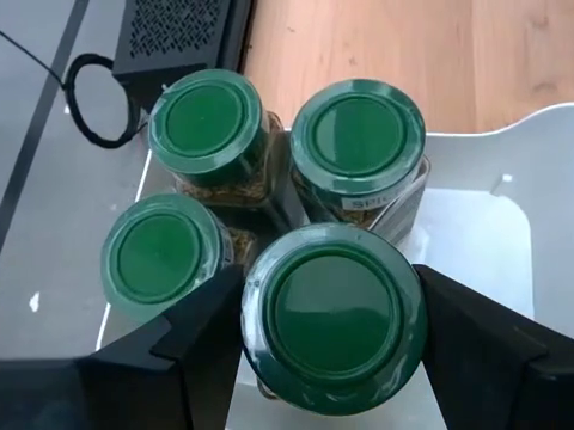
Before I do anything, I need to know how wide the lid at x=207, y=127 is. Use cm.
4.2 cm

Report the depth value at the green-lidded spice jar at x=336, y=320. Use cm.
8.9 cm

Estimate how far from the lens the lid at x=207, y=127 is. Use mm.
138 mm

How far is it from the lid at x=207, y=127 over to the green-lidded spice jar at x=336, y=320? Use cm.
8.5 cm

